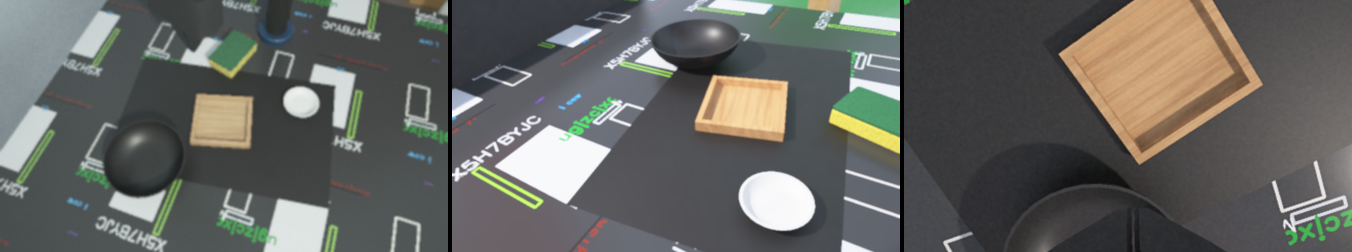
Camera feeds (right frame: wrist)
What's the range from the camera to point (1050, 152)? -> 40.5 cm.
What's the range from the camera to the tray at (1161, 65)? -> 38.3 cm.
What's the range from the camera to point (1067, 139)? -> 40.2 cm.
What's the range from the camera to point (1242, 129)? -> 40.3 cm.
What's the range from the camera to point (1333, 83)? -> 39.3 cm.
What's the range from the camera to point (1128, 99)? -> 39.0 cm.
